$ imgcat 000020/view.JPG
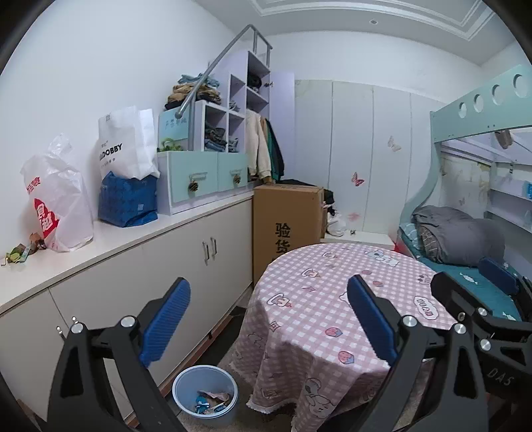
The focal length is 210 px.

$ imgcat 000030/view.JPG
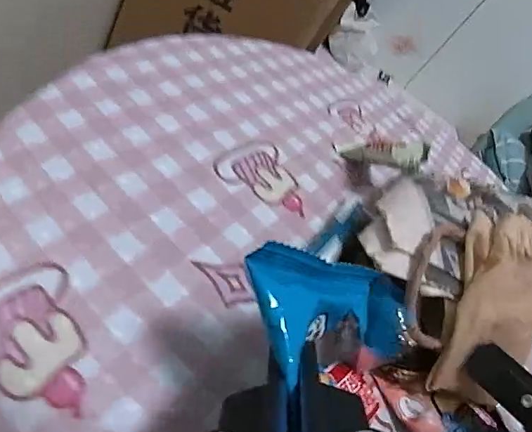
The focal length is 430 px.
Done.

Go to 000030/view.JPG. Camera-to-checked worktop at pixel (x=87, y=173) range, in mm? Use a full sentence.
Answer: The range from the camera to the checked worktop at pixel (x=87, y=173) is 178 mm.
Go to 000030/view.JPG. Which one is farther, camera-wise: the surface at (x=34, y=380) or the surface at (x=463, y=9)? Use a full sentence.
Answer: Looking at the surface at (x=34, y=380) and the surface at (x=463, y=9), the one further back is the surface at (x=463, y=9).
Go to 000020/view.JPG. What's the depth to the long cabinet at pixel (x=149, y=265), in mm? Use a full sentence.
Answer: The image puts the long cabinet at pixel (x=149, y=265) at a depth of 643 mm.
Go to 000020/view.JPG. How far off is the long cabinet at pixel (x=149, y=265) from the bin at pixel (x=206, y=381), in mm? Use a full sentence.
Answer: The real-world distance between the bin at pixel (x=206, y=381) and the long cabinet at pixel (x=149, y=265) is approximately 552 mm.
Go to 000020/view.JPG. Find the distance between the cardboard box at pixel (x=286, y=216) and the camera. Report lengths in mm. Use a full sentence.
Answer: The estimated depth of the cardboard box at pixel (x=286, y=216) from the camera is 1346 mm.
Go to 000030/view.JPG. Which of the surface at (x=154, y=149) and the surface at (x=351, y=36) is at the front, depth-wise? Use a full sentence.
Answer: Checking the surface at (x=154, y=149) against the surface at (x=351, y=36), the one with less depth is the surface at (x=154, y=149).
